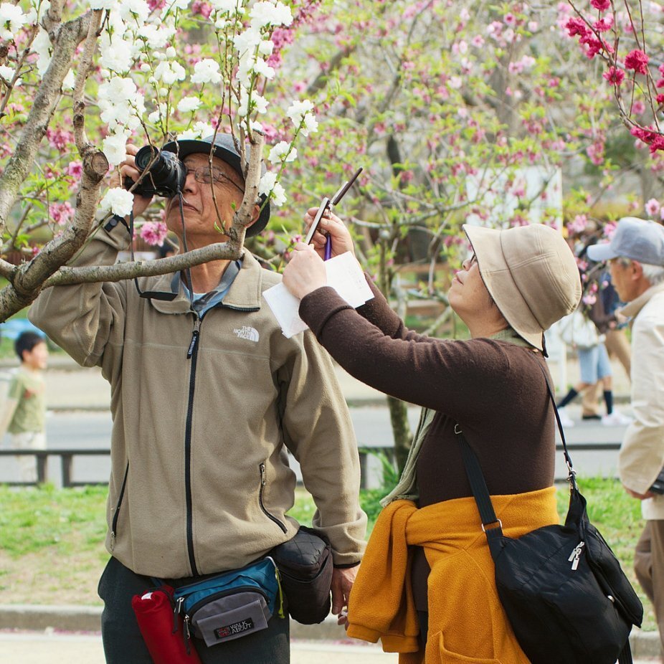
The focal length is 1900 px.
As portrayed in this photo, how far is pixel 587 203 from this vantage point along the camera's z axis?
1647 centimetres

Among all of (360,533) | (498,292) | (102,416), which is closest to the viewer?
(498,292)

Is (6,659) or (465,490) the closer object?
(465,490)

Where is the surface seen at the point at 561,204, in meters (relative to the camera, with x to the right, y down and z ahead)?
(1.74, -0.97, 14.40)

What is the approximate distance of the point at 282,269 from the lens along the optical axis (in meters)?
8.87

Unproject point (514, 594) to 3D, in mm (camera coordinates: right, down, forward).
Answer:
(429, 618, 4461)

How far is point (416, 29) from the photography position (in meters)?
16.2

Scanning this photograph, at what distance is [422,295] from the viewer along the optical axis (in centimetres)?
1391

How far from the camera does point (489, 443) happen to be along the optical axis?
475 cm

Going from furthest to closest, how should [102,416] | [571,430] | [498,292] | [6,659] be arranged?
[102,416]
[571,430]
[6,659]
[498,292]

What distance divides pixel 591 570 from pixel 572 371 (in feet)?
94.9

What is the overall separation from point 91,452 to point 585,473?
437 centimetres

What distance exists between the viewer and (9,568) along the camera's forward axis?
39.8 ft

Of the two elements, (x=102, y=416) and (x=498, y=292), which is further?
(x=102, y=416)

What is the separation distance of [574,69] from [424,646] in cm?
1377

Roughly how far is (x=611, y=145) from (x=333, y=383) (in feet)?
90.6

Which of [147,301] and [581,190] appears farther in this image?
[581,190]

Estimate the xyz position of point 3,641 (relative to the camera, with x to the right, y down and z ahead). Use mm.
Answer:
(-1785, 1684, 10328)

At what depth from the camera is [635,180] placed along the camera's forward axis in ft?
141

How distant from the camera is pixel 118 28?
4.50 meters

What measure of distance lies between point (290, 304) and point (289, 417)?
0.79 meters

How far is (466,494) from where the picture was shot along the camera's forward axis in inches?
189

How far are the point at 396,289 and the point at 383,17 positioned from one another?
2.16 m
